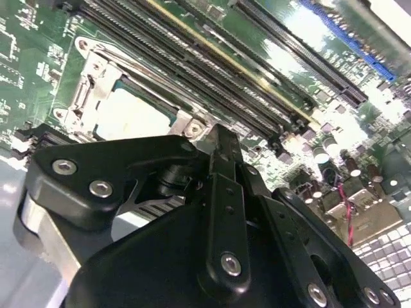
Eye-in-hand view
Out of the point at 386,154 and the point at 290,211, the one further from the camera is the point at 386,154.
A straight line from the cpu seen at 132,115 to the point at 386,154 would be 17 centimeters long.
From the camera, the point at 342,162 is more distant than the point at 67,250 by 11 centimeters.
